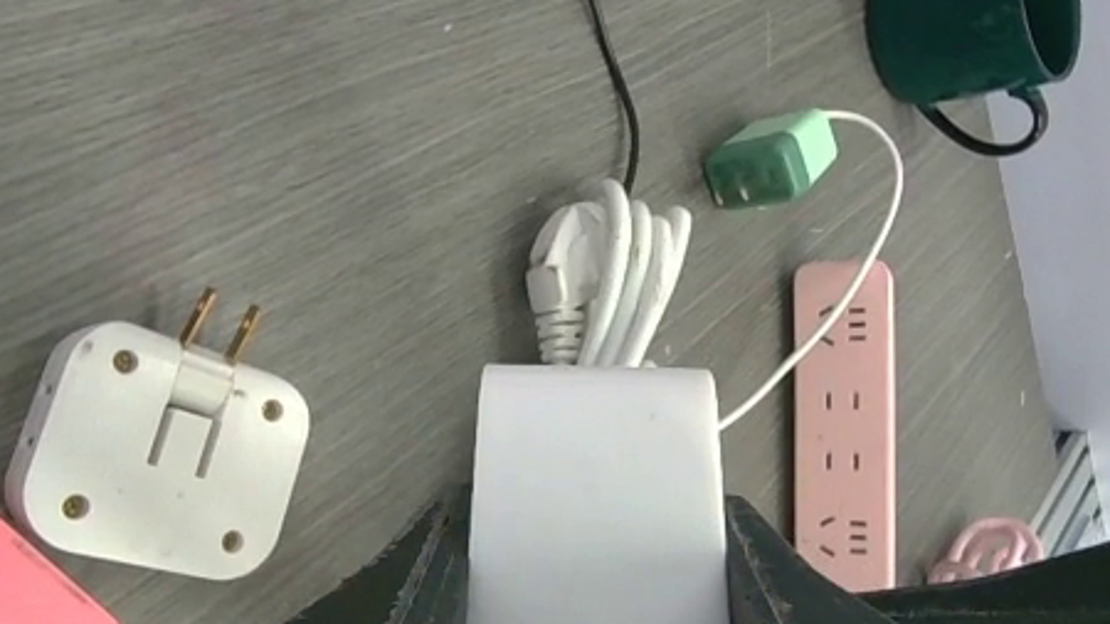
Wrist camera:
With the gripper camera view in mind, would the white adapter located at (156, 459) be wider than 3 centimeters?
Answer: yes
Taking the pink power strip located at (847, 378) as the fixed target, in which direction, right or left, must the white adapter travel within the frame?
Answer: right
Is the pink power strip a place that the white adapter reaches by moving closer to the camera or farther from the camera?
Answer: farther
